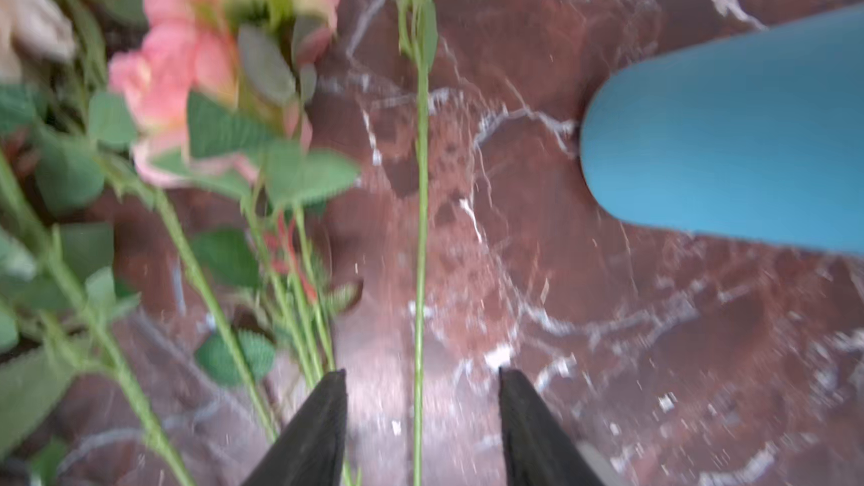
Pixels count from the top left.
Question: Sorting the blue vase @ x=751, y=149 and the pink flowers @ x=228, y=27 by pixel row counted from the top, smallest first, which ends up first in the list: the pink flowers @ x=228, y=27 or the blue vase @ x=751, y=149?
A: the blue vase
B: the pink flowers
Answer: B

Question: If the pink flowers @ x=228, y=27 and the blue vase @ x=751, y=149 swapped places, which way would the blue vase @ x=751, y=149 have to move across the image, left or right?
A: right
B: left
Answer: B

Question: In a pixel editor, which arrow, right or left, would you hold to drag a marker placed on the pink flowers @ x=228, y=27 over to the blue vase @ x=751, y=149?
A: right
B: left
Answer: A

